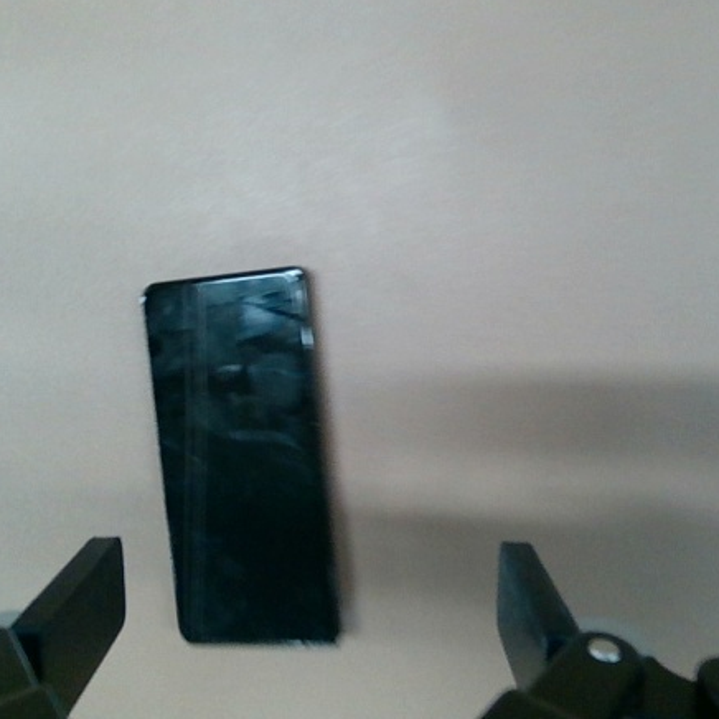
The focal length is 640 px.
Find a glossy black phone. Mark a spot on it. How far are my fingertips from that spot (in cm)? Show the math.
Where the fingertips would meet: at (316, 558), depth: about 16.4 cm
Glossy black phone: at (231, 338), depth: about 27.3 cm
Forward = object depth - fingertip depth = 27.3 - 16.4 = 10.9 cm
Right of the fingertips: about -4.3 cm
Down from the fingertips: about -5.4 cm
Distance = sqrt(forward^2 + right^2 + down^2) = sqrt(10.9^2 + (-4.3)^2 + (-5.4)^2) = 12.9 cm
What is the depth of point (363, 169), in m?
0.264
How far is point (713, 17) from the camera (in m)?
0.238
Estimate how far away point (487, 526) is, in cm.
26.5
